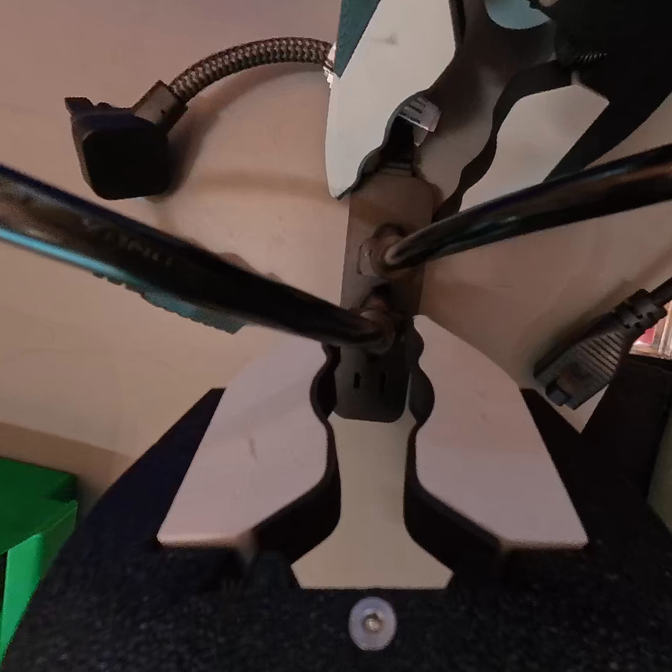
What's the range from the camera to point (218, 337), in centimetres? Close to 22.5 centimetres.
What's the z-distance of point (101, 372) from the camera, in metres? Close to 0.235 metres.
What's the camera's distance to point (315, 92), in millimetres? Depth: 195 millimetres.
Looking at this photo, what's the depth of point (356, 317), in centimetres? Around 8.4 centimetres.
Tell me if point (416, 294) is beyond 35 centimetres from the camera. No
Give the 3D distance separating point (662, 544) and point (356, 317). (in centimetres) About 6.6 centimetres, straight-line.
